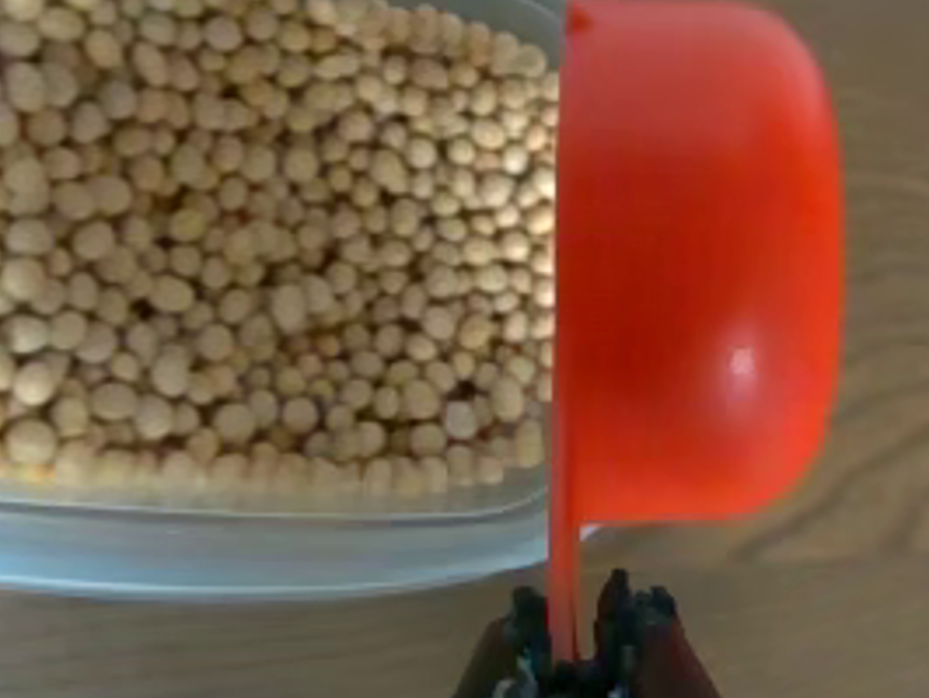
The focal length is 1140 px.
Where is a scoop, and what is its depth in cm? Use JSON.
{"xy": [703, 204], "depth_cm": 9.5}
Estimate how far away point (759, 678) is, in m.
0.337
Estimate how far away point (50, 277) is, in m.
0.175
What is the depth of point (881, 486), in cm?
37.3
